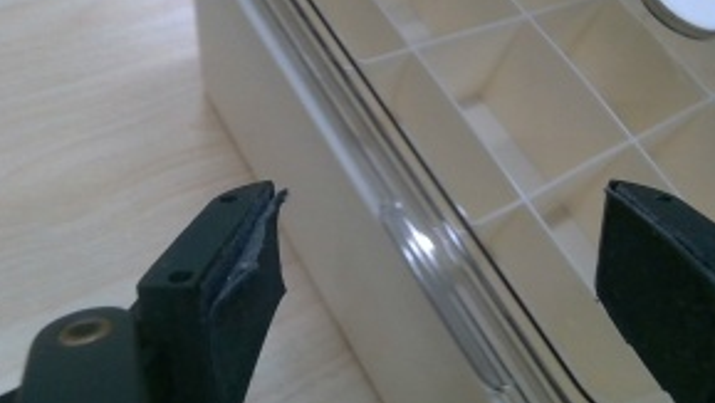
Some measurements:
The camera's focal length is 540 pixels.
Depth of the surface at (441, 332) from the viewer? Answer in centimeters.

10.7 centimeters.

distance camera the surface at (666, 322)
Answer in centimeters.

7.8 centimeters.

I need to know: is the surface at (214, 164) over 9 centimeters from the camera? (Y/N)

Y.

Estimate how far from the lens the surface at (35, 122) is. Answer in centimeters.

19.1 centimeters.

